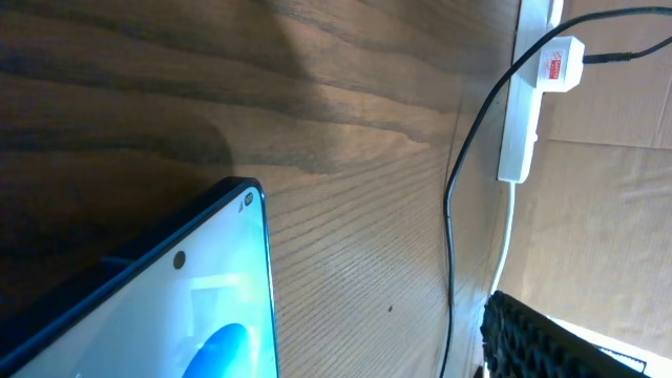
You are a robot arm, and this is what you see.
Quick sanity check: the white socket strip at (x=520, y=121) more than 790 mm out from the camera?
no
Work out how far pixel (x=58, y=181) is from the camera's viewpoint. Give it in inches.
2.7 in or so.
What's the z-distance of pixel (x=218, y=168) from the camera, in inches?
The camera is 3.9 in from pixel (x=218, y=168).
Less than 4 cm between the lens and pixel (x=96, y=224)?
no
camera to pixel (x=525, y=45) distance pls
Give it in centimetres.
The depth is 34.3 cm.
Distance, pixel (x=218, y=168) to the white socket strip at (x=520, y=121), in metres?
approx 0.351 m
